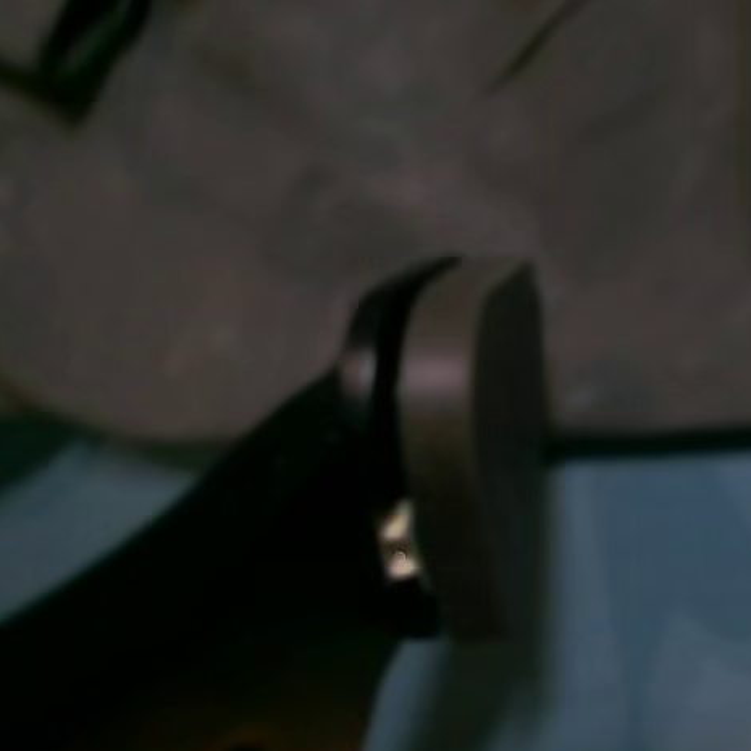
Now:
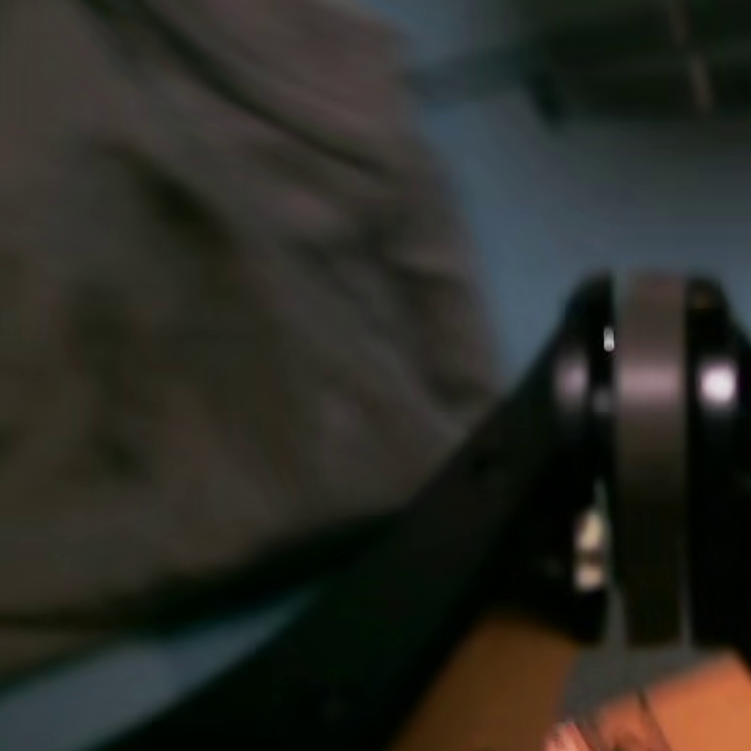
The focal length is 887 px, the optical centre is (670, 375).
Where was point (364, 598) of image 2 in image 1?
on the gripper
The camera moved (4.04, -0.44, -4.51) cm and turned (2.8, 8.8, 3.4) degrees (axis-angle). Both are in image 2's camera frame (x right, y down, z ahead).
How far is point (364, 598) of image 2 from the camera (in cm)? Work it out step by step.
Same point in image 1: it moves with the camera, so can't triangulate
Estimated depth ≈ 6.5 cm
